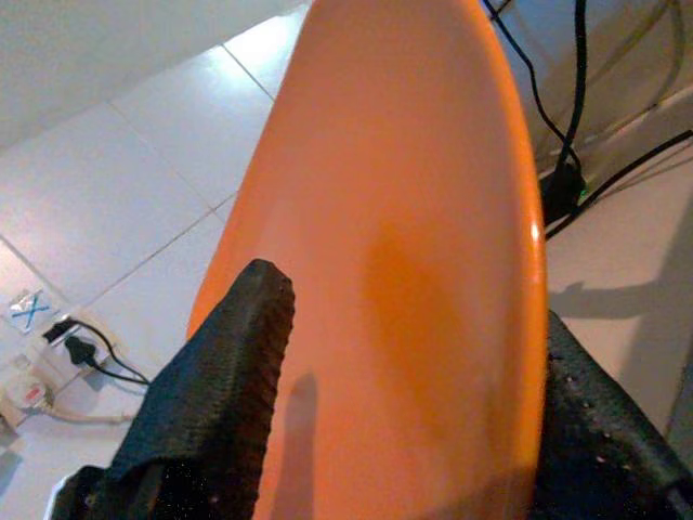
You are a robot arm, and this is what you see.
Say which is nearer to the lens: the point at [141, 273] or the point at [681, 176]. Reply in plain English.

The point at [681, 176].

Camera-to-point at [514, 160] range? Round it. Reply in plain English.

The camera is 6 cm from the point at [514, 160].

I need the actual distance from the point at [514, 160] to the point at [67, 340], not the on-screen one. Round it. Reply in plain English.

About 74 cm, straight-line.

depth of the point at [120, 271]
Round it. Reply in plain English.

Close to 73 cm.

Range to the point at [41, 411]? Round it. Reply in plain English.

Roughly 61 cm from the viewpoint.

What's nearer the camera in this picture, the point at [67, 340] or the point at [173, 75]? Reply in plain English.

the point at [67, 340]

